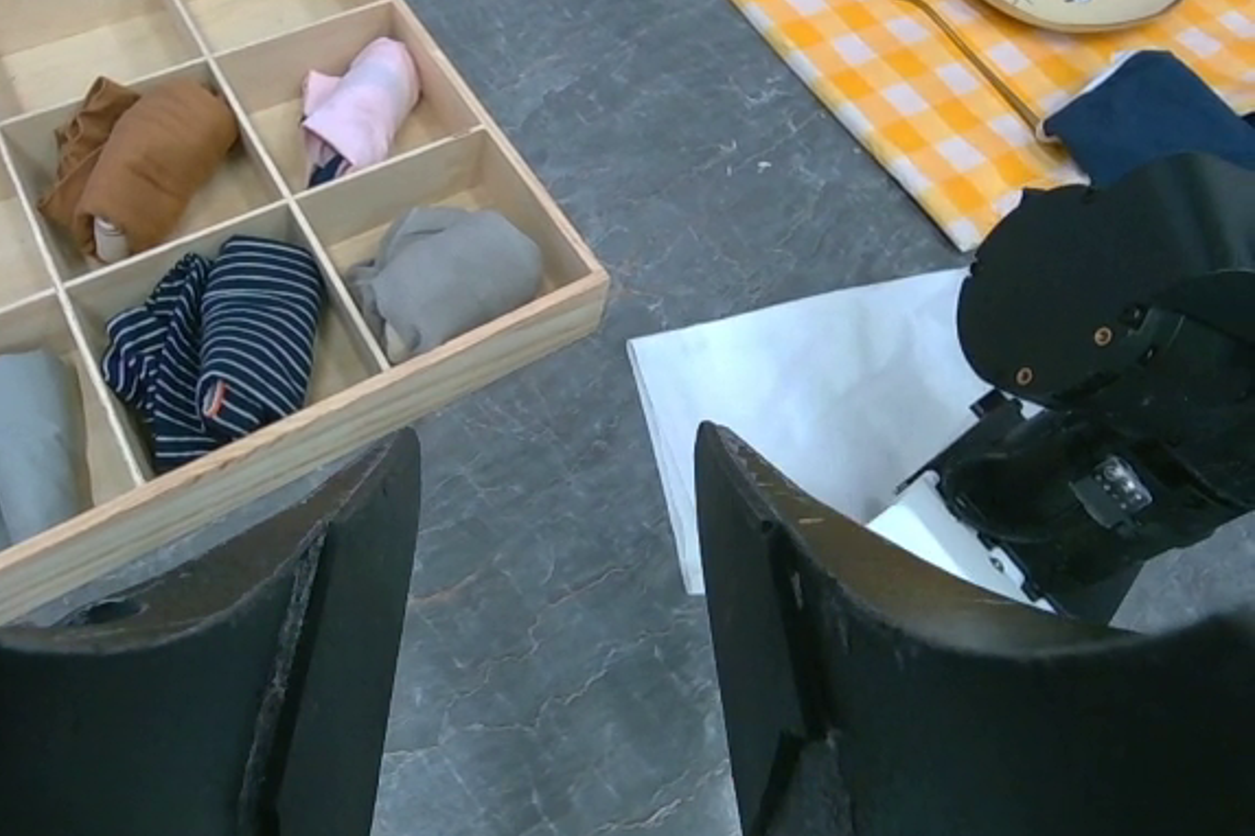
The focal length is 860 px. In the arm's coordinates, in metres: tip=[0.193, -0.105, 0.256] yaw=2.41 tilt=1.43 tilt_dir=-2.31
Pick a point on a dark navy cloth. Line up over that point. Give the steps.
Dark navy cloth: at (211, 360)
Spot straight below the gripper: (511, 695)
Offset right in the image ≈ -0.132 m
Offset up in the image ≈ 0.120 m
Image right, in the arm's axes = (cos(yaw), sin(yaw)) = (cos(2.41), sin(2.41)) = (-0.744, 0.668)
Image up, in the arm's axes = (-sin(yaw), cos(yaw)) = (-0.668, -0.744)
Move = offset right · image right + offset up · image up = -0.132 · (-0.744, 0.668) + 0.120 · (-0.668, -0.744) = (0.018, -0.177) m
Goal = tip + move = (0.193, -0.105) + (0.018, -0.177) = (0.211, -0.282) m
Length of the move = √(0.018² + (-0.177)²) = 0.178 m
Lined up before the move (within 0.02 m)? 0.178 ≥ 0.02, so no
